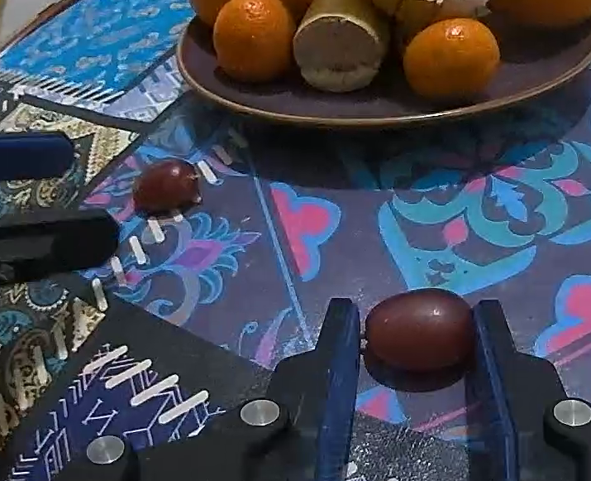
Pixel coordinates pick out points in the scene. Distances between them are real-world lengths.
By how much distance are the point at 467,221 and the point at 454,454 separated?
0.237ft

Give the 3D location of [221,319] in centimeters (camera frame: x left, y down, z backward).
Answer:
(2.1, 2.2, -14.0)

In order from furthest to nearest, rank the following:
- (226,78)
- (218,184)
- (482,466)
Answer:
(226,78)
(218,184)
(482,466)

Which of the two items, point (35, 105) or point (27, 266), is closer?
point (27, 266)

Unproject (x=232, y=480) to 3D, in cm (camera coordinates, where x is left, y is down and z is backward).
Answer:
(1.1, 3.5, -7.0)

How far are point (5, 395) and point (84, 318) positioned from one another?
0.037 m

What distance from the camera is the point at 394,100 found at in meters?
0.181

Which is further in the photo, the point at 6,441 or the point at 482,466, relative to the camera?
the point at 6,441

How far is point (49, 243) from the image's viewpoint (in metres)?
0.131

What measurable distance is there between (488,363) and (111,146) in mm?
181

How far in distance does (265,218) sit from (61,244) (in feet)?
0.213

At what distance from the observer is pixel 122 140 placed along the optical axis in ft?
0.703

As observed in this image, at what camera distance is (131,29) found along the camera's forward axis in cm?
30.4

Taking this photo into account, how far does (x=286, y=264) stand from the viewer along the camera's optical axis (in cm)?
14.9

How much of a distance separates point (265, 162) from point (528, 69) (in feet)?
0.347

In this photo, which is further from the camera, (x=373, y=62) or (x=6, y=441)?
(x=373, y=62)

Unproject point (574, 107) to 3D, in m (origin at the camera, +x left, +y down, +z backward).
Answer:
(-0.107, -0.051, -0.173)

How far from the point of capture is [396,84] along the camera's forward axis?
189mm

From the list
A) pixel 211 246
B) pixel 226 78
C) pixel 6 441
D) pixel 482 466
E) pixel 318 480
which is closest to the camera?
pixel 318 480

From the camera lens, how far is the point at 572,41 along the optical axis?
6.96 inches

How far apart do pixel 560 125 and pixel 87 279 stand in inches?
6.94

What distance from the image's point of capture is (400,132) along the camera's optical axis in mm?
179

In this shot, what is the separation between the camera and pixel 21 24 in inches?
45.40
